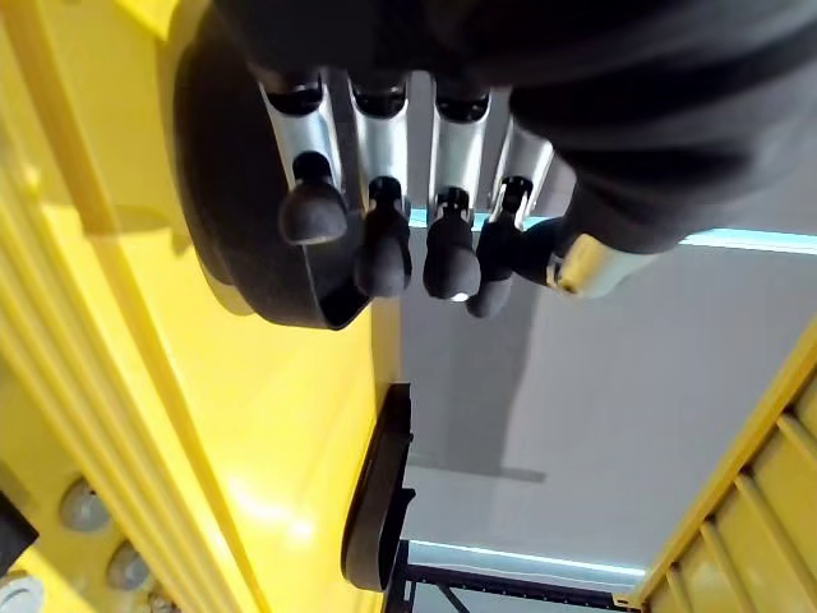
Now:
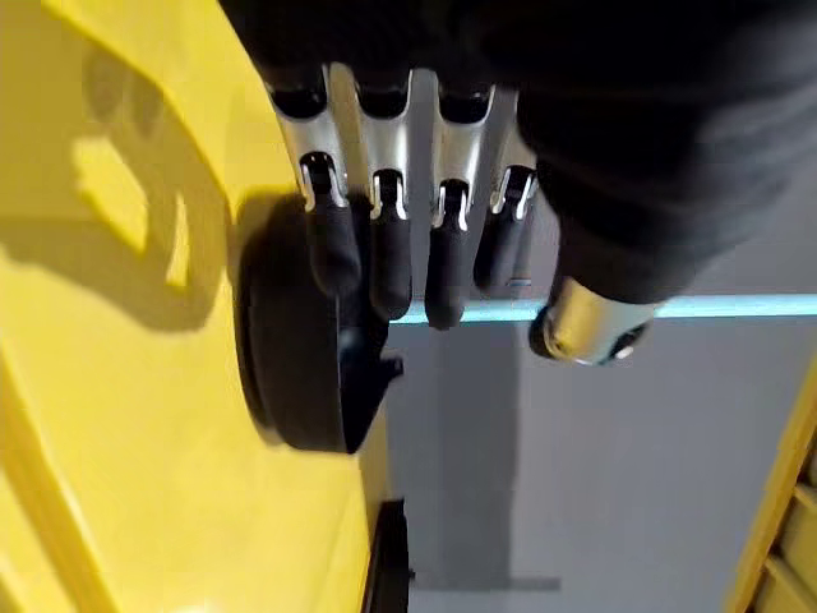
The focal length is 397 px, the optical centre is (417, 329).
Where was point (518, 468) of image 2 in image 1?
[522, 374]
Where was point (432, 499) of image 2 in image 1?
[438, 394]
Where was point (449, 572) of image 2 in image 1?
[448, 456]
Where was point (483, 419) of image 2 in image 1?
[493, 327]
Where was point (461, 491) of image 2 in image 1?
[465, 389]
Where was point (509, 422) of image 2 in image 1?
[519, 332]
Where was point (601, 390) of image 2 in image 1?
[615, 309]
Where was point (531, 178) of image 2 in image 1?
on the gripper
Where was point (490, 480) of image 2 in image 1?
[494, 383]
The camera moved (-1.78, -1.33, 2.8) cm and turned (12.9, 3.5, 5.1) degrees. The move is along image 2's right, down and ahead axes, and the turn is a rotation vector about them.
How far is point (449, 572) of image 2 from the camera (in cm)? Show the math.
Match in image 1: (448, 456)
Lens distortion: small
Corrected for the turn = (448, 456) rotated by (-12.9, -3.5, -5.1) degrees = (442, 561)
Parallax in y = 561 − 572 = -11 px
Pixels from centre = 561 − 329 = 232 px
Depth = (focal length × move down − pixels from centre × move ahead) ÷ parallax = (397 × (-1.33) − 232 × 2.8) ÷ (-11) = (-528.01 − 649.6) ÷ (-11) = -1177.61 ÷ (-11) = 107.1 cm
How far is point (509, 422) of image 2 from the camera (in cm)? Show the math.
Match in image 1: (519, 332)
Lens distortion: small
Corrected for the turn = (519, 332) rotated by (-12.9, -3.5, -5.1) degrees = (500, 414)
Parallax in x = 500 − 509 = -9 px, too small to triangulate
Depth ≈ 95.4 cm
